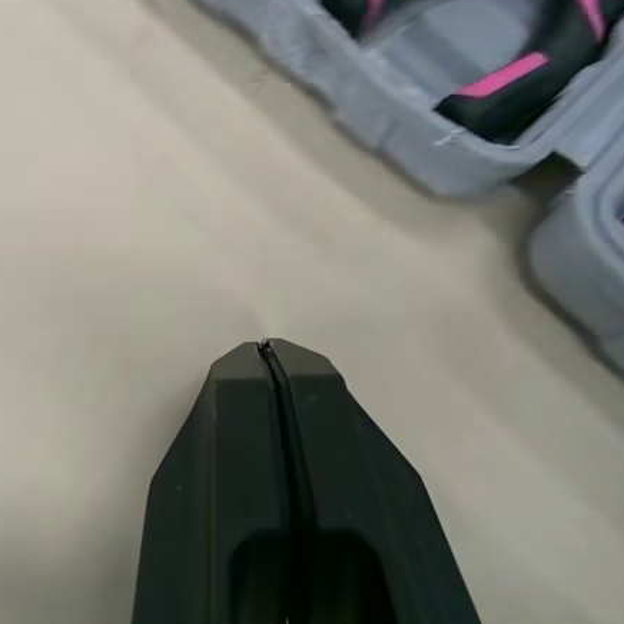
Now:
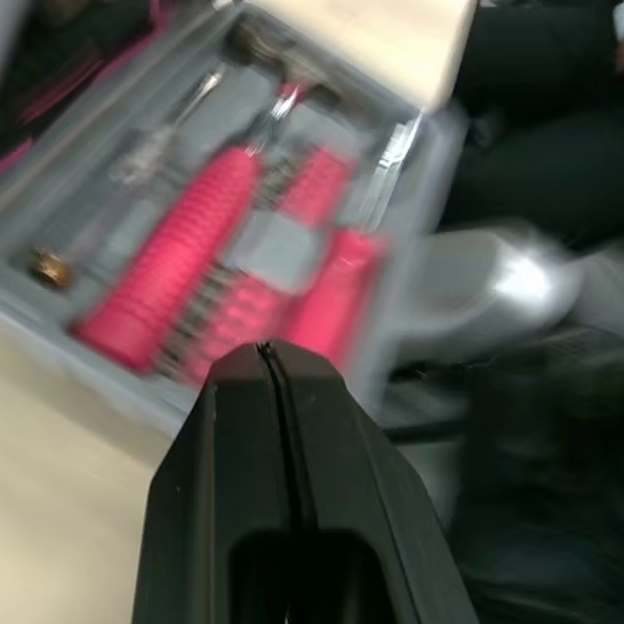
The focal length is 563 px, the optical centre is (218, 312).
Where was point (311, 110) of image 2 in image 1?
out of view
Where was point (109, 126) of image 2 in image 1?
out of view
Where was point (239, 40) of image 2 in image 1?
out of view
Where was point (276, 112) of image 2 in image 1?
out of view
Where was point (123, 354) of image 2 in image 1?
out of view
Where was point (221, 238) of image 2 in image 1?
out of view
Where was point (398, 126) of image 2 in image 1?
out of view
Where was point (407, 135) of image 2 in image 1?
out of view
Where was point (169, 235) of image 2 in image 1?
out of view
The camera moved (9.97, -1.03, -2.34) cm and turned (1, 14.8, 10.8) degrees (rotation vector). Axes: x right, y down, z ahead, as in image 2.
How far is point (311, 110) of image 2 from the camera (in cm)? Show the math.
Same point in image 1: out of view, so can't triangulate
Depth by eye: about 21.7 cm
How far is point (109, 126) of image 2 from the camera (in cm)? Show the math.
Same point in image 1: out of view, so can't triangulate
Depth by eye: about 17.5 cm
